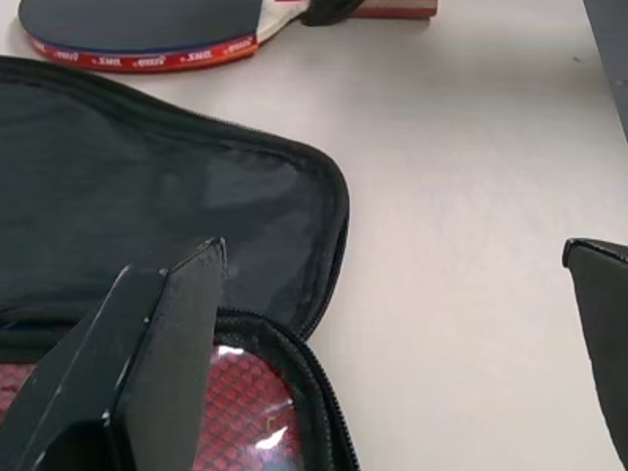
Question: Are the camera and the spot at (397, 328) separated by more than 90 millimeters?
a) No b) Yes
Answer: b

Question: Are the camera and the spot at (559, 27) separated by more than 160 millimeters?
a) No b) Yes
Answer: b

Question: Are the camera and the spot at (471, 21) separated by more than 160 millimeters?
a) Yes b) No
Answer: a

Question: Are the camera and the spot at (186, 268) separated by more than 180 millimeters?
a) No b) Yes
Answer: a

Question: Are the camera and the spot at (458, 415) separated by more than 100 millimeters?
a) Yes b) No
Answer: a

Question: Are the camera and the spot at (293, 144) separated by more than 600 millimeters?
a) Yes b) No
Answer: b

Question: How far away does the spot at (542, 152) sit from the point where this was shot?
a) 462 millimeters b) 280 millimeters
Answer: b

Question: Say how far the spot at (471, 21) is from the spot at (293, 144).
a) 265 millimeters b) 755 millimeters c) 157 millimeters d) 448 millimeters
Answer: c

